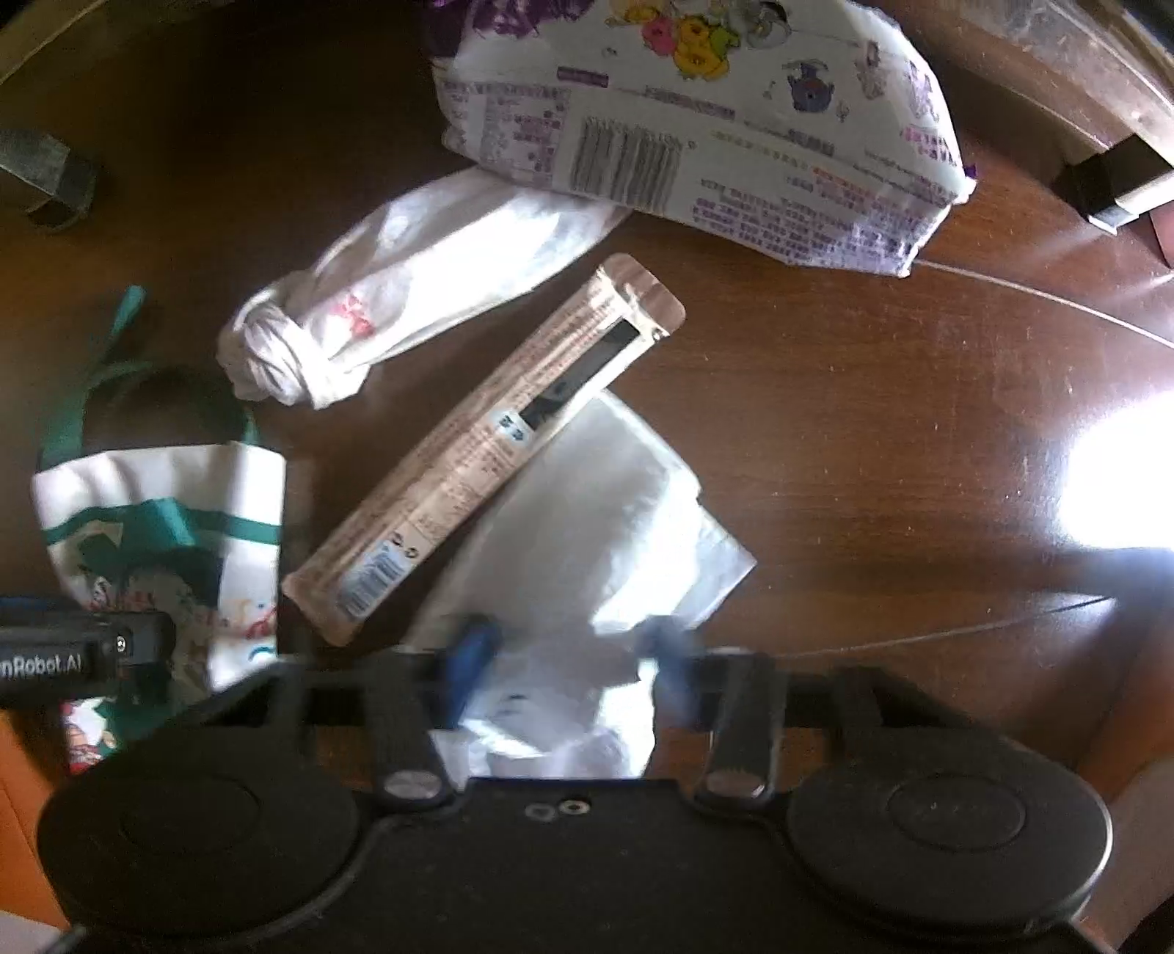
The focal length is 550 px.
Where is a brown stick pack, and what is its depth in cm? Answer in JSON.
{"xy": [485, 455], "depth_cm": 15.9}
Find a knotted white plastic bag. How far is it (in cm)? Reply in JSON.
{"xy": [412, 293], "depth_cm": 13.6}
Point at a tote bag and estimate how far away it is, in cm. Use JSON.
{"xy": [147, 477], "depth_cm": 13.9}
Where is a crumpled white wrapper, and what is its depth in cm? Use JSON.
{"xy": [610, 514], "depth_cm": 13.3}
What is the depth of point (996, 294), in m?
0.16
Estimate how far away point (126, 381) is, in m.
0.15
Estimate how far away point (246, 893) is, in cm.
3.4
